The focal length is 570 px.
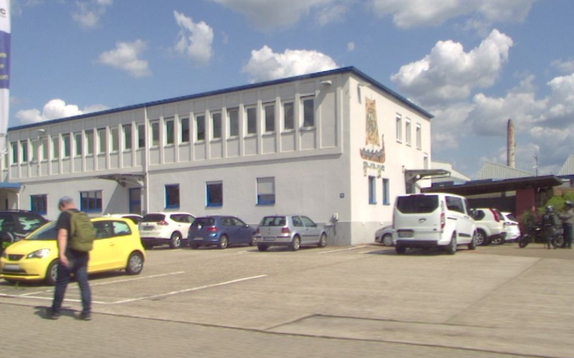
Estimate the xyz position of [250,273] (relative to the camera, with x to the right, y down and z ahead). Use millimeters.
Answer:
(-957, 2325, 14383)

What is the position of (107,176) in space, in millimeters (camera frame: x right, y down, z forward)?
(-10179, -120, 31513)

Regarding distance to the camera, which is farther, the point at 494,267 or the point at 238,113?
the point at 238,113

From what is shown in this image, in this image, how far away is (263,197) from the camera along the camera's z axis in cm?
2811

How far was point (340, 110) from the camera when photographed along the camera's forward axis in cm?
2637

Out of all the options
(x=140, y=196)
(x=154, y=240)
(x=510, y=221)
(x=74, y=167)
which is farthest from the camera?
(x=74, y=167)

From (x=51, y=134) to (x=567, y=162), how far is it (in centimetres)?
5543

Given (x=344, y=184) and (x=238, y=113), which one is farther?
(x=238, y=113)

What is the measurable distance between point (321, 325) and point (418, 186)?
28.8 meters

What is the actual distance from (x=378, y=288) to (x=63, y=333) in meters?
6.22

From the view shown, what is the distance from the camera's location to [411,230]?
19009 millimetres

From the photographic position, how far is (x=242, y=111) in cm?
2896

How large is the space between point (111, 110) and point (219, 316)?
27.8 m

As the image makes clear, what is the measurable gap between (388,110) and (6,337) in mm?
26276

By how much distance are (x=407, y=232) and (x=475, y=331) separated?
1234cm

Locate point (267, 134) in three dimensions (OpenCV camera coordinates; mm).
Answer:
(-1028, -2099, 28276)

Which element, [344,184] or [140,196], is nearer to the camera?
[344,184]

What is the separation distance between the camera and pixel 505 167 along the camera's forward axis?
6934 cm

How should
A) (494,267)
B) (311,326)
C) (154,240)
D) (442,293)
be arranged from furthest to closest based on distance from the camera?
(154,240) → (494,267) → (442,293) → (311,326)

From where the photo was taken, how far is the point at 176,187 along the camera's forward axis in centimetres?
3384

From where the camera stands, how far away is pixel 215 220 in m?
24.6

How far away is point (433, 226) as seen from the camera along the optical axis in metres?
18.7

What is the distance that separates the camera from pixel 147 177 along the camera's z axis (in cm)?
3185
